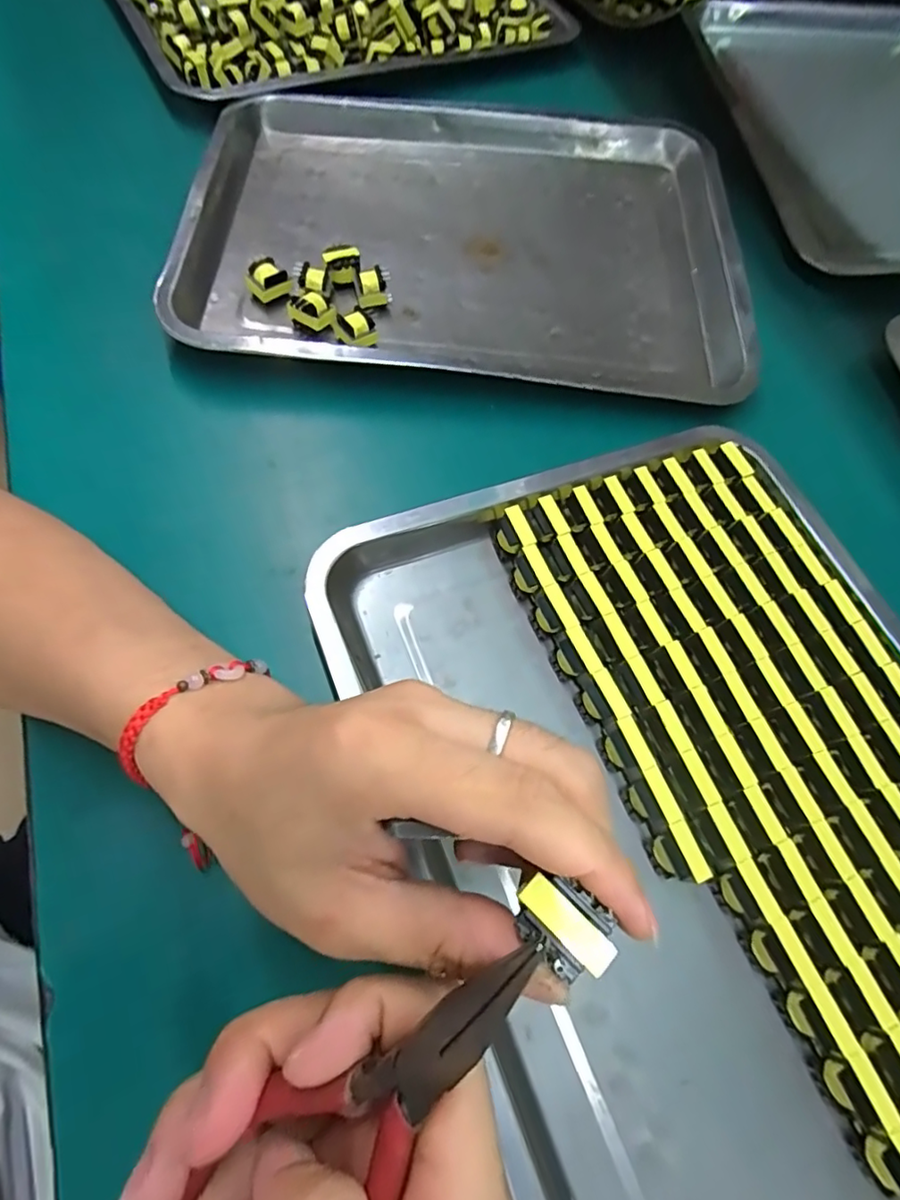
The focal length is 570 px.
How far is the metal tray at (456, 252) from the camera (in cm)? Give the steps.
Edge pixels: (182, 210), (746, 271)
True span ≈ 40.9 cm
Apparent span = √((746 − 182)² + (271 − 210)²) = 567 px
Distance = focal length × true span ÷ apparent span = 570 × 40.9 ÷ 567 = 41.1 cm
